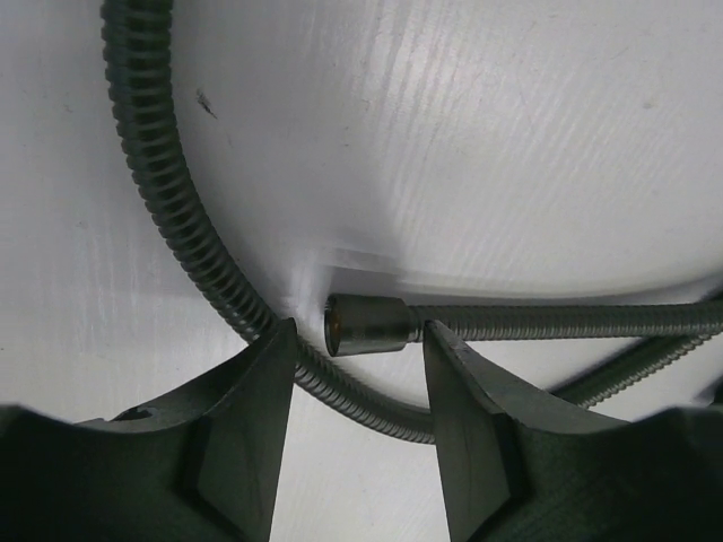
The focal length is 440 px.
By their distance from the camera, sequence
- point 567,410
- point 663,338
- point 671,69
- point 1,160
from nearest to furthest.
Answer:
1. point 567,410
2. point 1,160
3. point 671,69
4. point 663,338

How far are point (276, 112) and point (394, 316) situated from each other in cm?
7.4

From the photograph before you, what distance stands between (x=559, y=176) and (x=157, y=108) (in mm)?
119

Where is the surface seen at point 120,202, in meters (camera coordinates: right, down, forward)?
(-0.066, -0.021, 0.120)

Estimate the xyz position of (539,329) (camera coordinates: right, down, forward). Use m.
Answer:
(0.067, 0.020, 0.170)

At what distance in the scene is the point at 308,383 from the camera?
16.3 centimetres

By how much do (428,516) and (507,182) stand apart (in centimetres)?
21.9

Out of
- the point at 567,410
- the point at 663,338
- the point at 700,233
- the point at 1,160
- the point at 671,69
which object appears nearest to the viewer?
the point at 567,410

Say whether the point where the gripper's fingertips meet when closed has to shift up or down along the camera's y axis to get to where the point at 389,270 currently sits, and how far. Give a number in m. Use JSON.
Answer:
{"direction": "up", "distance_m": 0.020}

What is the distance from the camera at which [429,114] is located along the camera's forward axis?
12.2 cm

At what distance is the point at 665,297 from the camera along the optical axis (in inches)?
7.53

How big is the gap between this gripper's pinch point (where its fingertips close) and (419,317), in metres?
0.023

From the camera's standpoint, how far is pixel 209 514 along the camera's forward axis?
6.9cm

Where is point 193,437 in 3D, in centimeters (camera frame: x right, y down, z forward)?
(-2.4, 2.2, 6.1)

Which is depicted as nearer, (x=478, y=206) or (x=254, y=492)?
(x=254, y=492)

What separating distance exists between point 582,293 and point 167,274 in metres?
0.155

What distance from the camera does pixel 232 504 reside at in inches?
3.08

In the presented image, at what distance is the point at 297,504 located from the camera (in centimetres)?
22.9

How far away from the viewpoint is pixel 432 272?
0.156 metres

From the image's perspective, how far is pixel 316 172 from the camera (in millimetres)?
126

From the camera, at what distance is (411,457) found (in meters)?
0.225

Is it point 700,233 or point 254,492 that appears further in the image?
point 700,233

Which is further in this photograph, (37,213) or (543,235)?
(543,235)

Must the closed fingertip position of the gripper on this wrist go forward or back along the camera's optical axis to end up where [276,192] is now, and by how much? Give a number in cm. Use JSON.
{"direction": "back", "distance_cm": 2.3}

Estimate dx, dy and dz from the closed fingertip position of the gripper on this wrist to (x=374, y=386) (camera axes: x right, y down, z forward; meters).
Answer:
(0.006, 0.028, 0.037)

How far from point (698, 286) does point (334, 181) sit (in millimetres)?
170

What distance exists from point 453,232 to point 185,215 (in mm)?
83
